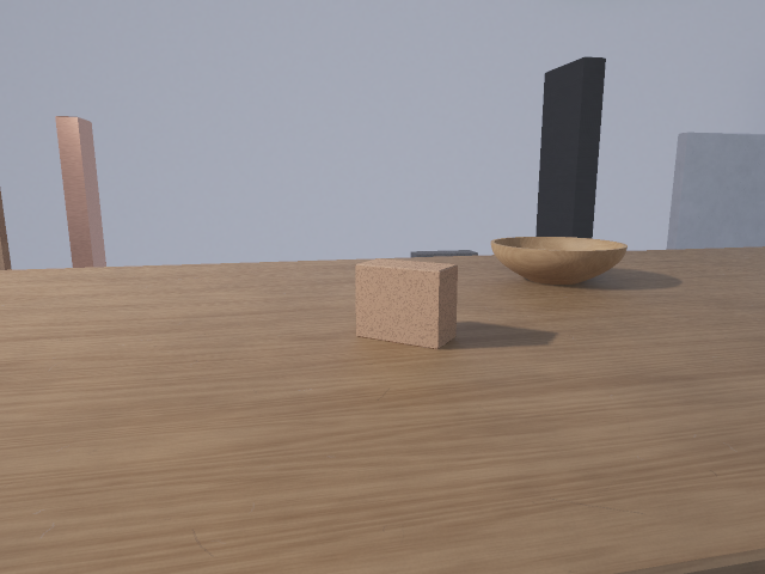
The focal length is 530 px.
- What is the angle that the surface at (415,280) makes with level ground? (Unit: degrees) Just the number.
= 90
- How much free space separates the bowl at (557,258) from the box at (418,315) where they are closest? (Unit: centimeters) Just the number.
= 19.1
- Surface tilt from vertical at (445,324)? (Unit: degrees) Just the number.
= 0
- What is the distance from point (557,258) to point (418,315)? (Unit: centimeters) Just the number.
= 23.0
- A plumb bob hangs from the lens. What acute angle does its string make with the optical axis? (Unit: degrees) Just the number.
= 79
